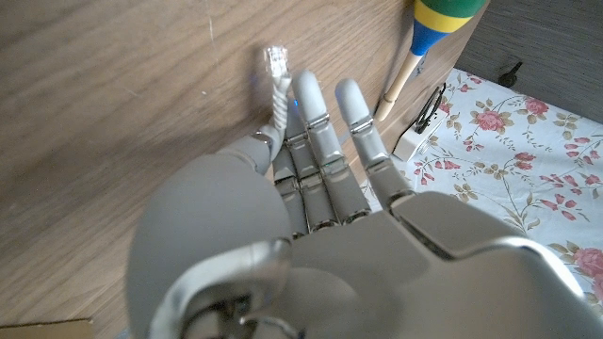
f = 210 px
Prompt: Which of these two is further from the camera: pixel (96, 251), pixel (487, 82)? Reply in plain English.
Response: For pixel (96, 251) versus pixel (487, 82), the deeper object is pixel (487, 82).

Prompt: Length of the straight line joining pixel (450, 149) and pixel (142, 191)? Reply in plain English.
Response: The vector from pixel (450, 149) to pixel (142, 191) has a length of 0.682 meters.

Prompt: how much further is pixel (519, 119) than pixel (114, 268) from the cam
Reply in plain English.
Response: The depth of pixel (519, 119) minus the depth of pixel (114, 268) comes out to 0.403 meters.

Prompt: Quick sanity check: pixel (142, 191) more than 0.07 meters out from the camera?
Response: Yes

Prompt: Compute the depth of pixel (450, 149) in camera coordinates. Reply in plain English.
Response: Pixel (450, 149) lies at roughly 0.571 meters from the camera.

